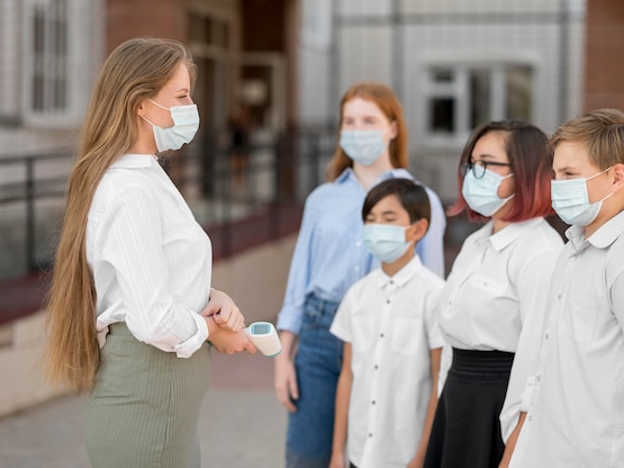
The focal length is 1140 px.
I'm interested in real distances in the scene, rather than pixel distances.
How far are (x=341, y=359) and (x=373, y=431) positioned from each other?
393mm

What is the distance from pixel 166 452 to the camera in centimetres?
318

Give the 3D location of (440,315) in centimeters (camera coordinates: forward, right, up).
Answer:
(393, 44, -28)

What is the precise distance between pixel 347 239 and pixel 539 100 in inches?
806

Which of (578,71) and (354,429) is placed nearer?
(354,429)

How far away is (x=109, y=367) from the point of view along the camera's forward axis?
320 centimetres

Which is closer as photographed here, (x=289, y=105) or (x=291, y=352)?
(x=291, y=352)

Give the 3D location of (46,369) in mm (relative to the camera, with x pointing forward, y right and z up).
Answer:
(3307, -769, -393)

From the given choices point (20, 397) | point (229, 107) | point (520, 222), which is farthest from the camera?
point (229, 107)

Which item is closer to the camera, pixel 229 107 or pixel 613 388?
pixel 613 388

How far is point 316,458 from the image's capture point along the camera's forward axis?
4418 mm

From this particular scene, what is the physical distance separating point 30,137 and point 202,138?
153 inches

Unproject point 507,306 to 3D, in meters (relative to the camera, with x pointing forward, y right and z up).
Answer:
(3.73, 0.64, -0.24)

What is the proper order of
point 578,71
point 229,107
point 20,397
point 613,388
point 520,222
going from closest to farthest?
point 613,388 < point 520,222 < point 20,397 < point 229,107 < point 578,71

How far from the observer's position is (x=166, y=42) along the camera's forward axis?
130 inches

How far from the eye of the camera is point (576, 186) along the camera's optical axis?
3.27 m

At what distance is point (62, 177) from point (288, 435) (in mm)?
8160

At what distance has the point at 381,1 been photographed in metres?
24.9

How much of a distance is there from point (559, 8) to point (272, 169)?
10.8m

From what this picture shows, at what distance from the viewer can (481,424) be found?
3.81 metres

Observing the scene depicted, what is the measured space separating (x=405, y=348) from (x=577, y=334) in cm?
106

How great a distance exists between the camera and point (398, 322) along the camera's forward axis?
421 cm

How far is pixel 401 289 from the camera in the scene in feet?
14.0
